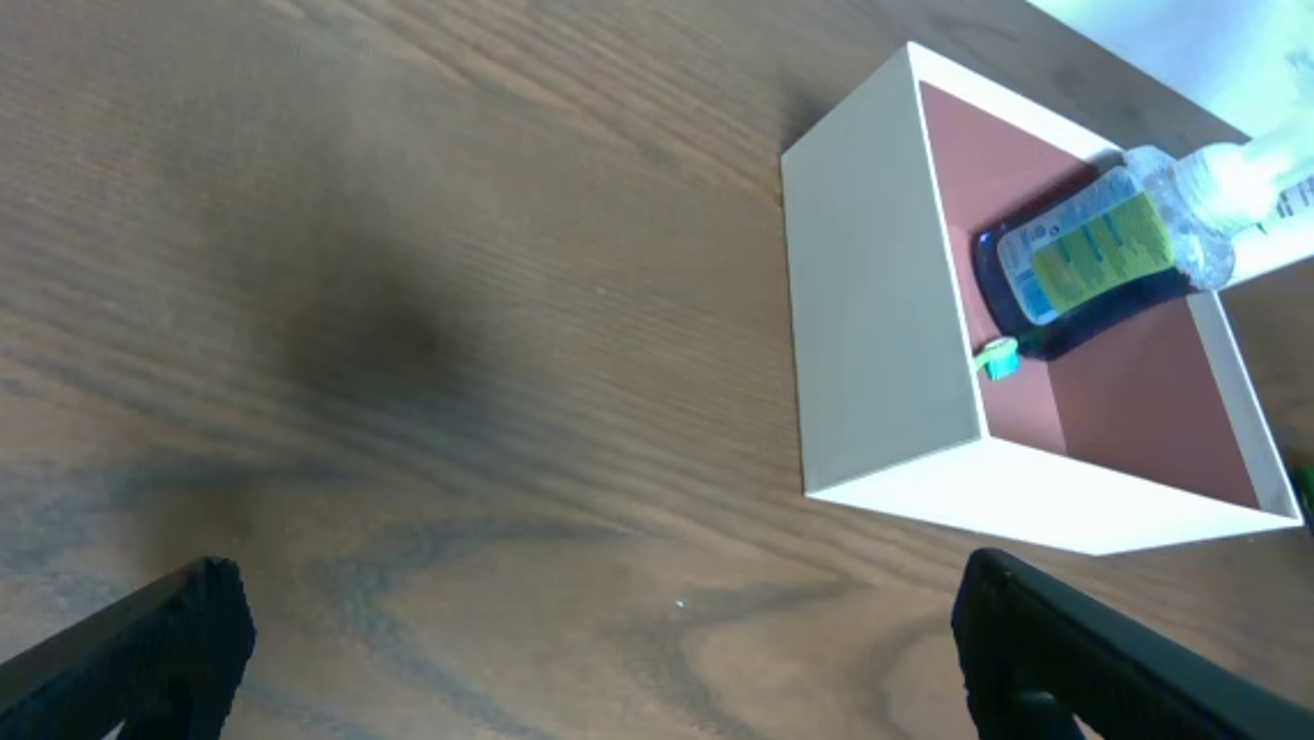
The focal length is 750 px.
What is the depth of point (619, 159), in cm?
35.4
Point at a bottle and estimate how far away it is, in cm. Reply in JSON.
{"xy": [1133, 244], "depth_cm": 35.5}
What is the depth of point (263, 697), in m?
0.211
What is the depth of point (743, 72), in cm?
42.3
